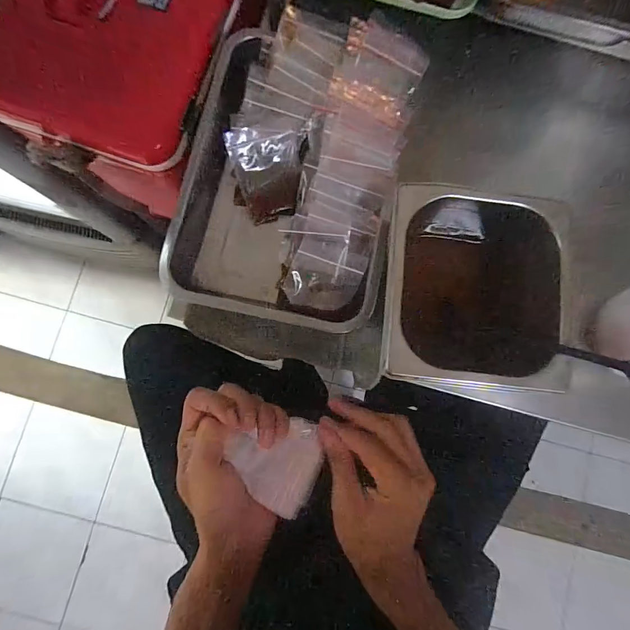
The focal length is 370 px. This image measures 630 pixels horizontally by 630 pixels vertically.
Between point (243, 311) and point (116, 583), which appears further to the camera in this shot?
point (116, 583)

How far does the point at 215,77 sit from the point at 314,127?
4.54 inches

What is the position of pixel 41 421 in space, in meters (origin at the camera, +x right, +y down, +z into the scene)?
(-0.883, 0.344, 1.188)

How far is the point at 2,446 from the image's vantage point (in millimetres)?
1173

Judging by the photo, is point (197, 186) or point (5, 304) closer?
point (197, 186)

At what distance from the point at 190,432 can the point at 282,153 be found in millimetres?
290

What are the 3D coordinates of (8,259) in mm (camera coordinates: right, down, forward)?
(-1028, -185, 1231)

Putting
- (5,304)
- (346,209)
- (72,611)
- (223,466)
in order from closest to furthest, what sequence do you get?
(223,466) → (346,209) → (72,611) → (5,304)

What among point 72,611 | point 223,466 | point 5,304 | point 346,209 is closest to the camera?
point 223,466

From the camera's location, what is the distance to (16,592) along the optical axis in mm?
1171

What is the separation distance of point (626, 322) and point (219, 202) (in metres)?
0.468

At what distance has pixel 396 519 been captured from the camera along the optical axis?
287 millimetres

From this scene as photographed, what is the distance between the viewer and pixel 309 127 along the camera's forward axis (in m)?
0.388

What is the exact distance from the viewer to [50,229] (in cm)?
122.5

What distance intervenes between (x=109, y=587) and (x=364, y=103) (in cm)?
154.9

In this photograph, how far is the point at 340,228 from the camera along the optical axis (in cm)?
36.5

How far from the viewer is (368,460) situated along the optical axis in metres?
0.283

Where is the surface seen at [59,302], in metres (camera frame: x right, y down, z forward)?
(-0.947, -0.047, 1.364)

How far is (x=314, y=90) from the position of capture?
385 mm

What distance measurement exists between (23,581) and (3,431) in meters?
0.484

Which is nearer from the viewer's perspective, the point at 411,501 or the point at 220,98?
the point at 411,501

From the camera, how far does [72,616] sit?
1123 mm

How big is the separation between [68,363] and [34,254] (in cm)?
39.9
